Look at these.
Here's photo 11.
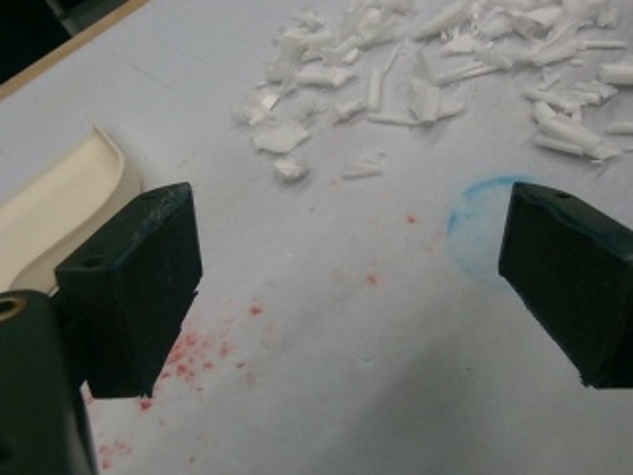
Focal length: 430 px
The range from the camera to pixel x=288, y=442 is 13.3 cm.
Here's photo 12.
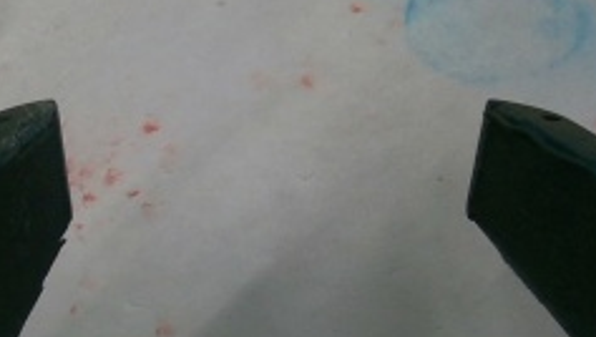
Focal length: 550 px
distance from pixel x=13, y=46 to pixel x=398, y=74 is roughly 13.1 cm
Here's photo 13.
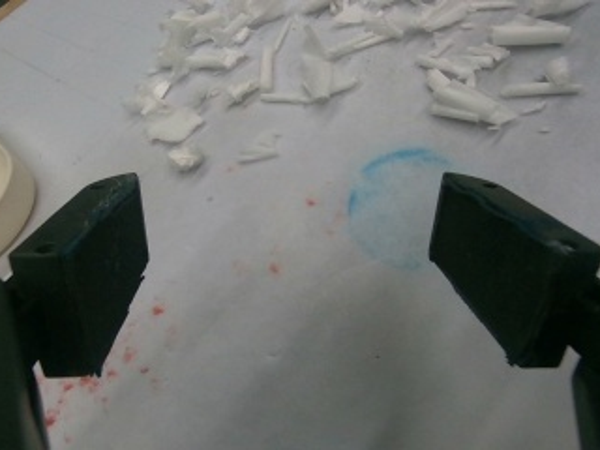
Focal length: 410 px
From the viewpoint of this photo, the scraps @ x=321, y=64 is 18.9 cm away.
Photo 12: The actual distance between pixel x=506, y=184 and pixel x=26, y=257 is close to 7.8 cm.
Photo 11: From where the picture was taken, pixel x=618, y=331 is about 7.4 cm away.
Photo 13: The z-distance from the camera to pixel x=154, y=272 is 15.4 cm.
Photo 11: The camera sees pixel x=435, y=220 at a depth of 16.3 cm.
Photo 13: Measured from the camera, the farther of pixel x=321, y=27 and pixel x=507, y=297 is pixel x=321, y=27.
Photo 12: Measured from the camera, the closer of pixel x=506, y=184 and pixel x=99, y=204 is pixel x=506, y=184.
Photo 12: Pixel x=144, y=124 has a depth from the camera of 15.3 cm.
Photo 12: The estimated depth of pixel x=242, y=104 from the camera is 15.1 cm.
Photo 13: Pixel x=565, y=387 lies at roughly 10.8 cm from the camera.
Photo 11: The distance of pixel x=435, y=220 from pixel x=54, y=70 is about 35.9 cm.
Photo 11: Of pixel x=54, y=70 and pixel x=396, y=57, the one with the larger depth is pixel x=54, y=70.
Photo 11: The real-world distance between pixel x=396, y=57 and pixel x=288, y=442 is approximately 19.3 cm.
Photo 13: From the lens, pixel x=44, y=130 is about 22.5 cm away.
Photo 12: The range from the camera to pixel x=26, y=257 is 8.1 cm.
